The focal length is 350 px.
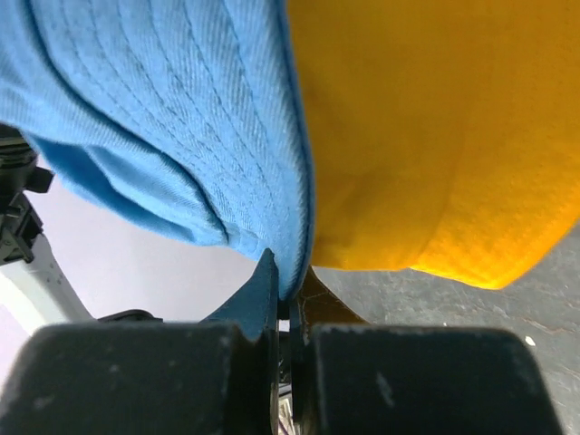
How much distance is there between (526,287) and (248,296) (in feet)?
0.79

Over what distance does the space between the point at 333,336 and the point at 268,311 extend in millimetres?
51

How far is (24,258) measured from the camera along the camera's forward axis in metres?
0.35

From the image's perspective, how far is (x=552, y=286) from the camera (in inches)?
9.09

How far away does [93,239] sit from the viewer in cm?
81.4

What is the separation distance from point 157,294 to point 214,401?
3.010 feet

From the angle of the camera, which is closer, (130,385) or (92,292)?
(130,385)

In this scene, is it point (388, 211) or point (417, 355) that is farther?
point (388, 211)

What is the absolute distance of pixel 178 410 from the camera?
0.03 metres

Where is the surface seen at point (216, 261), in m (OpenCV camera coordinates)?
(-0.189, 0.110, 0.907)

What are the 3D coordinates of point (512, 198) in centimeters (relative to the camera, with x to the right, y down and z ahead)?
(8.9, -0.8, 14.0)

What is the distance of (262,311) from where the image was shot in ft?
0.27

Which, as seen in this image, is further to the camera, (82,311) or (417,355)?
(82,311)

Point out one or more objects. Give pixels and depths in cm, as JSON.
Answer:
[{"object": "yellow-orange hat", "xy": [435, 127], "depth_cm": 13.6}]

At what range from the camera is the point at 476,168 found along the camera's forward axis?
140 millimetres

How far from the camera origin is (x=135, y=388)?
31mm

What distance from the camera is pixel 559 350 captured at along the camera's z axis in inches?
9.27

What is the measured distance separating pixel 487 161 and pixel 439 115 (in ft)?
0.09
